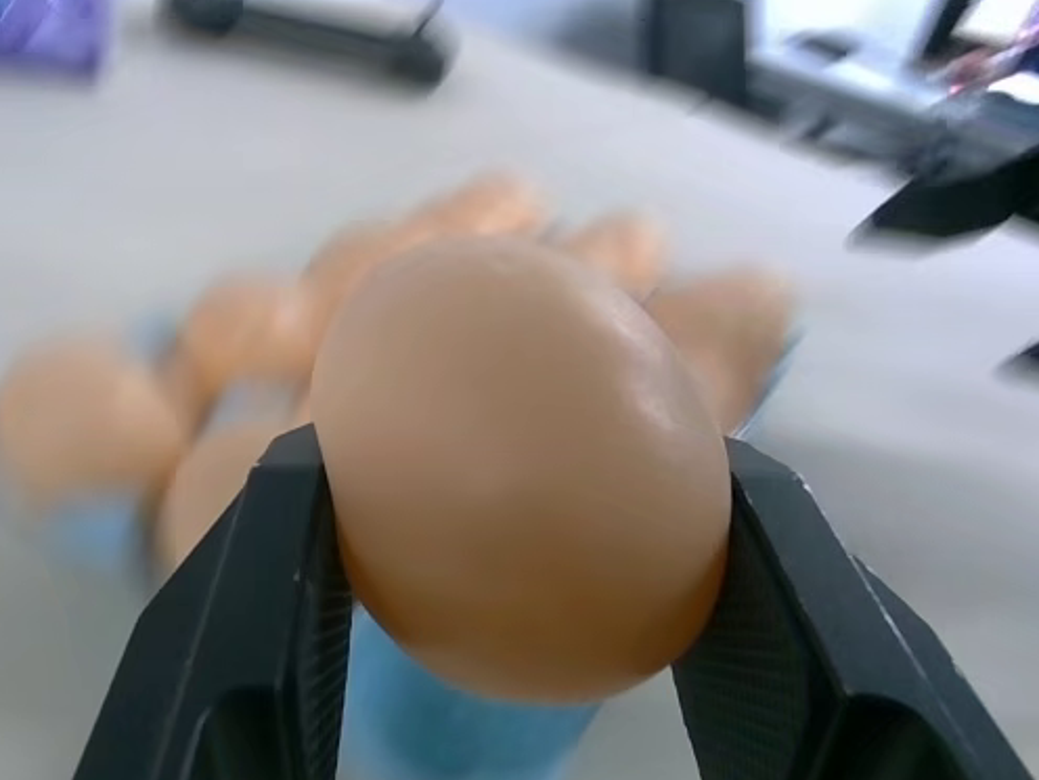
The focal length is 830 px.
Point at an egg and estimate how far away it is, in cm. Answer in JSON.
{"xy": [524, 456], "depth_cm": 7.2}
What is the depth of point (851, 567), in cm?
6.9
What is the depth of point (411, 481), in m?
0.075
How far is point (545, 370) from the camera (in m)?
0.075
